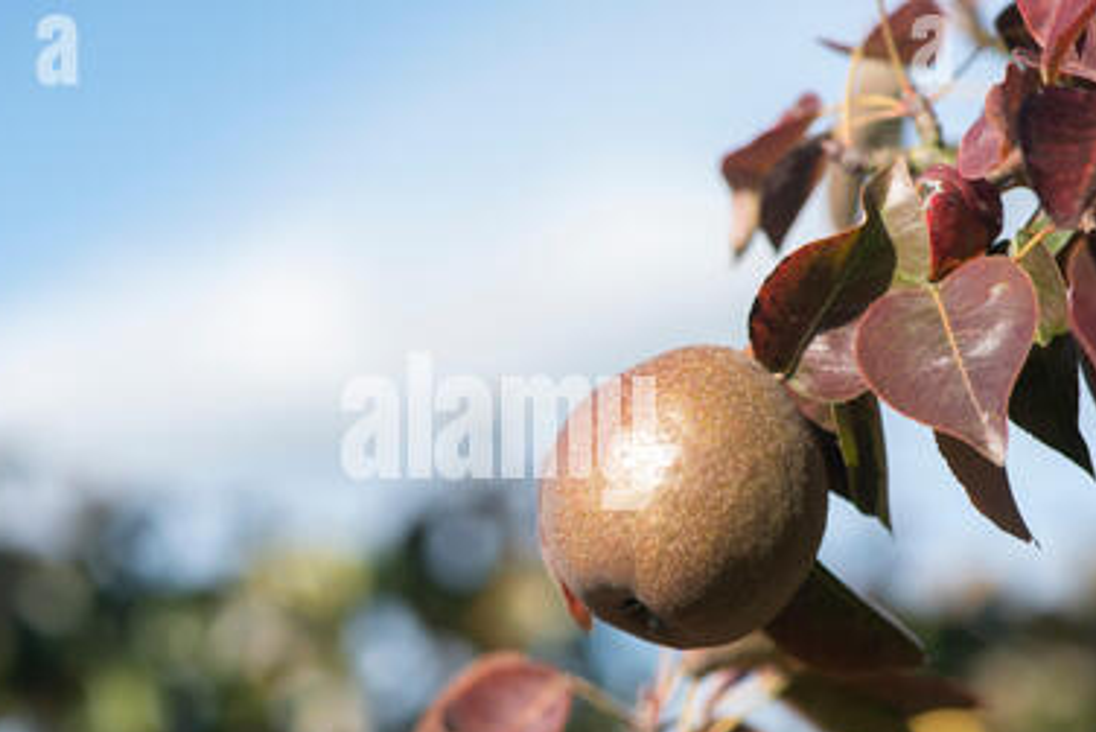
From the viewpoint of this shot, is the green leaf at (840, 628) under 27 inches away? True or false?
true

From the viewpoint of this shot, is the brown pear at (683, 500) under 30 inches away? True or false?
true

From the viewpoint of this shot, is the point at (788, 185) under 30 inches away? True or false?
true

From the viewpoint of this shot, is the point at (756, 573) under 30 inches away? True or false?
true

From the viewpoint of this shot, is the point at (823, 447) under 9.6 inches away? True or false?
false

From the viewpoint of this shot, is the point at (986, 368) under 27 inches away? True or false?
true

